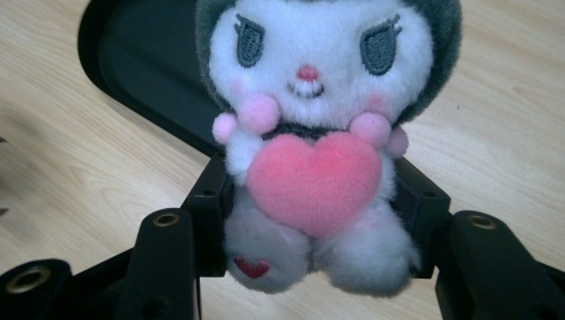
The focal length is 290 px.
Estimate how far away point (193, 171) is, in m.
0.295
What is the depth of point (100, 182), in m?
0.308
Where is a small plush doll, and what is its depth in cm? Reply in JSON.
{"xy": [327, 70], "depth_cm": 5.9}
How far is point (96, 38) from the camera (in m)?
0.324
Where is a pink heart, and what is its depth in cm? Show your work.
Location: (312, 183)
Edge pixels: (293, 226), (332, 134)
Size in the image = √((332 - 293)² + (226 - 134)²) = 100 px
True size ≈ 2.1 cm
Distance = focal length · true size / size in the image = 290 · 2.1 / 100 = 6.1 cm
